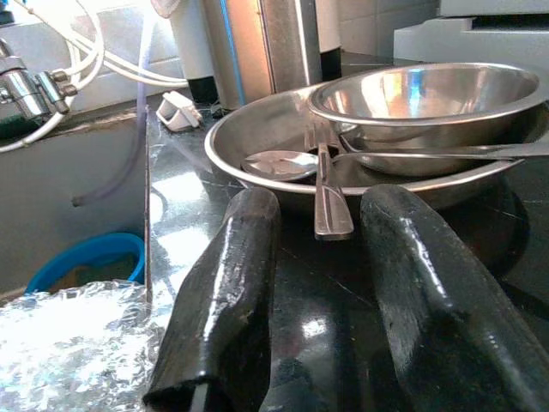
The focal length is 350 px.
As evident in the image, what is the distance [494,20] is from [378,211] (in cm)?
45.0

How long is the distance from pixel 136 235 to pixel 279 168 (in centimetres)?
41.6

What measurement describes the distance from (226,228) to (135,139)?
1.505 feet

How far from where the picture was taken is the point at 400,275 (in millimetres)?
69

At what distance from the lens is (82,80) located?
33.2 centimetres

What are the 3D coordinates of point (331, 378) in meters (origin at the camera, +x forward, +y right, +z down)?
(0.104, 0.017, 0.055)

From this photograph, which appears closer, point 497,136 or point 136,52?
point 497,136

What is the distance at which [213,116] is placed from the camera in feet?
1.17

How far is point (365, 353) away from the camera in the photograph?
0.11 metres

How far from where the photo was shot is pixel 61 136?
452 millimetres

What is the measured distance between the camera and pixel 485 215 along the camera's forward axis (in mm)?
159

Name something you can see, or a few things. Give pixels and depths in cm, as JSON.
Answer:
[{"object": "spoon", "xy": [279, 164], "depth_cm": 20.6}, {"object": "fork", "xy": [330, 202], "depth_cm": 12.5}]

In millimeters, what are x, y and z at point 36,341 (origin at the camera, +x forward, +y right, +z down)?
(109, -77, 46)

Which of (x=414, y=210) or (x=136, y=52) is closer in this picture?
(x=414, y=210)

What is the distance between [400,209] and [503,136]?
4.12 inches

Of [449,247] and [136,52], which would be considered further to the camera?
[136,52]

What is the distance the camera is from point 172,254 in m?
0.17

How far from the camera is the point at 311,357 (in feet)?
0.36
